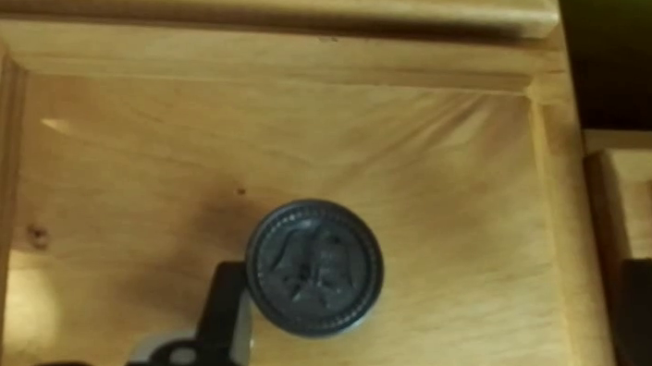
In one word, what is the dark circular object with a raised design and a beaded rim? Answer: Knob
Does the dark round knob seen at (313,268) fit in 2 inches of space side to side? Answer: yes
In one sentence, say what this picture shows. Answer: A wooden cabinet or drawer front is seen up close, with a dark round knob in view and part of a gripper at the bottom edge.
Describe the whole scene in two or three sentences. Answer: A light, honey-coloured wooden panel with a raised frame fills most of the view, with visible grain and a few small knots. A dark round piece with an embossed pattern sits near the middle, and black and grey gripper parts reach in from the bottom edge beside it. The upper right corner is dark, with some more wood visible below it along the right edge.
From the camera's point of view, is the dark round knob seen at (313,268) or the object seen at (418,156) farther away? Answer: object seen at (418,156)
